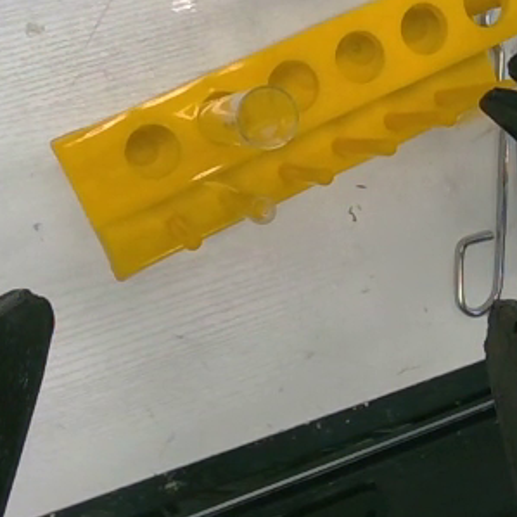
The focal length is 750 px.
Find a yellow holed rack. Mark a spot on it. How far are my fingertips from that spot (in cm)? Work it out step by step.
Where the fingertips would meet: at (263, 312), depth ≈ 14.9 cm
Yellow holed rack: at (382, 71), depth ≈ 31.9 cm
Ahead = object depth - fingertip depth = 31.9 - 14.9 = 17.0 cm
Right of the fingertips ≈ 4.5 cm
Down from the fingertips ≈ -8.3 cm
Straight-line distance = sqrt(ahead^2 + right^2 + down^2) = sqrt(17.0^2 + 4.5^2 + (-8.3)^2) = 19.4 cm
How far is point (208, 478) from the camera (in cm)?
42.0
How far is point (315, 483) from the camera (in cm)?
43.4
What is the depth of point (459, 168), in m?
0.432
